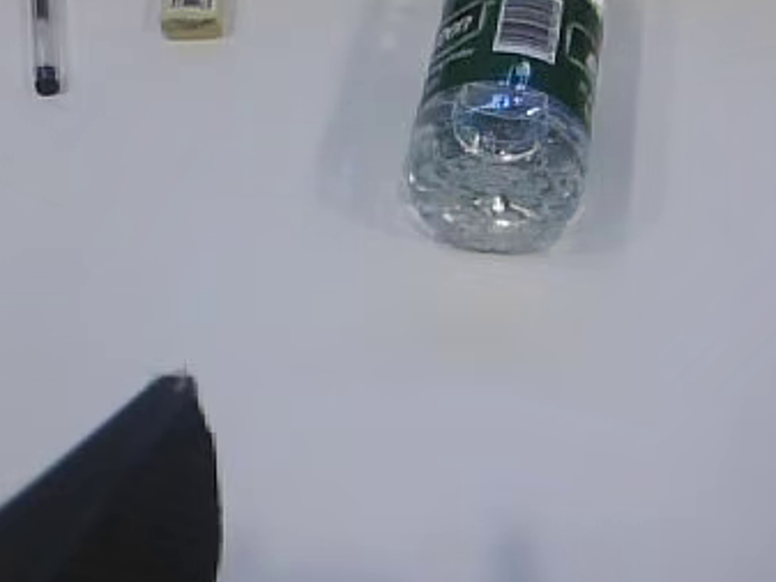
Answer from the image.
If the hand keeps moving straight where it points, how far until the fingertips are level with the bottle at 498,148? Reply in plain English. Depth-wise, along the approach, the bottle at 498,148 lies in front of the fingers by 22.7 cm.
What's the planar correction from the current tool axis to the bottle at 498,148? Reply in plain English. To line the gripper up with the bottle at 498,148 in its own frame, it should move 0.2 cm right and 6.8 cm down.
